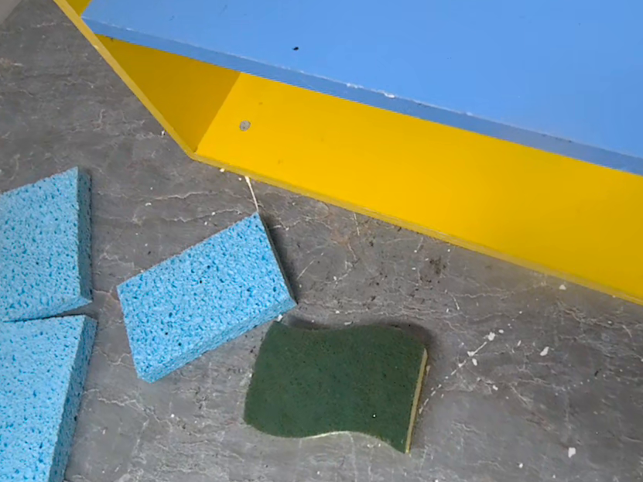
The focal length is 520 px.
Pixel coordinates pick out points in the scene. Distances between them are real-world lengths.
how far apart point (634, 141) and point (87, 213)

Around 432 millimeters, point to point.

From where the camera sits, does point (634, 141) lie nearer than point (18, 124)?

Yes

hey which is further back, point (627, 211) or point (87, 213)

That would be point (87, 213).

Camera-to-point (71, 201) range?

Looks like 487 millimeters.

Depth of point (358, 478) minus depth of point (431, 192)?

Something like -58 millimeters.

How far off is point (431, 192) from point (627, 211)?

~141 millimeters

